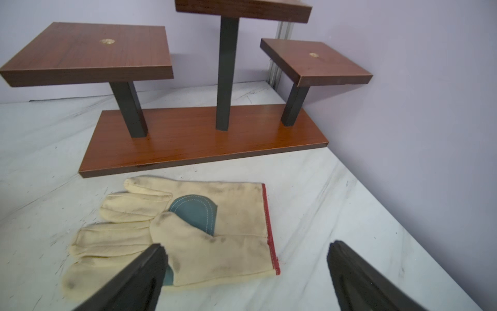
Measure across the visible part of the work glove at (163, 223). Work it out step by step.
Physical size: about 14.5 cm
Endpoints: (159, 177), (171, 289)
Size in the image = sqrt((171 - 159)^2 + (289 - 177)^2) = 113 px
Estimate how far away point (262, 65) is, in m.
0.538
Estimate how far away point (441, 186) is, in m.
0.254
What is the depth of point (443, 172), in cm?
24.9
